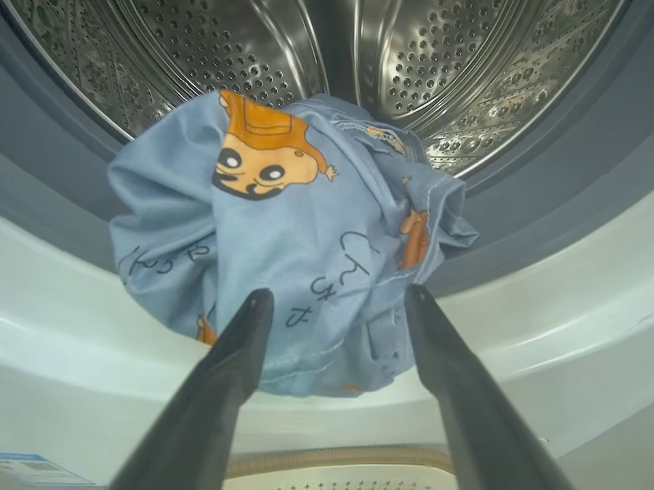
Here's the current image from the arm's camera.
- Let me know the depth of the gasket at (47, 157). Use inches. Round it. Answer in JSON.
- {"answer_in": 5}
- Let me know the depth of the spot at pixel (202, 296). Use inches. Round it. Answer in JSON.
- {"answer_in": 6}
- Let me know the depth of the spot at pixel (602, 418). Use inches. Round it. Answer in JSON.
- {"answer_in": 9}
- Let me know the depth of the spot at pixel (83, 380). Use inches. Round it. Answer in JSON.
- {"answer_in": 7}
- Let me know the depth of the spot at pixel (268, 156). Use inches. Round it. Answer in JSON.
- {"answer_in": 5}
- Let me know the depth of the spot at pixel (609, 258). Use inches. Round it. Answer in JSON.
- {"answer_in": 6}
